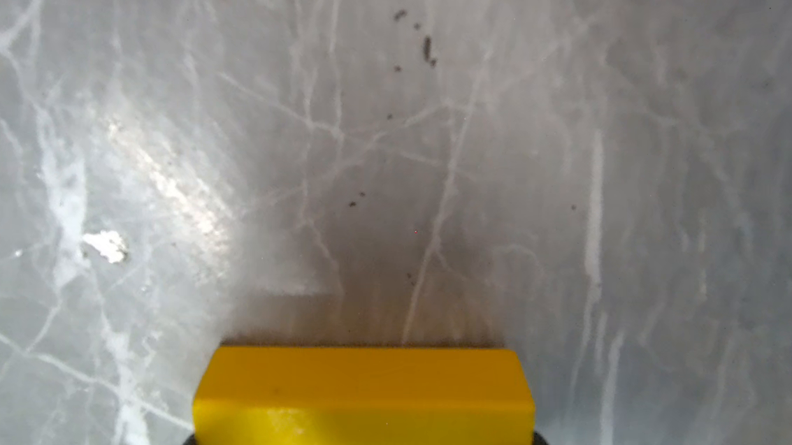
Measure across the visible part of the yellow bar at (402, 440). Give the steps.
Real size ~ 5.9 cm
Edge pixels: (196, 437), (531, 442)
Apparent size = sqrt((531 - 196)**2 + (442 - 437)**2) = 335 px
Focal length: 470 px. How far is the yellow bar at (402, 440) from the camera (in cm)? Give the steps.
Distance = focal length * real size / apparent size = 470 * 5.9 / 335 = 8.3 cm
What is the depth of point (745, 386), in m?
0.101
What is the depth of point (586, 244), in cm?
9.0
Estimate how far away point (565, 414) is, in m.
0.103
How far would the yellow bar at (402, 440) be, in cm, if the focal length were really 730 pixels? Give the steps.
Distance = focal length * real size / apparent size = 730 * 5.9 / 335 = 12.9 cm
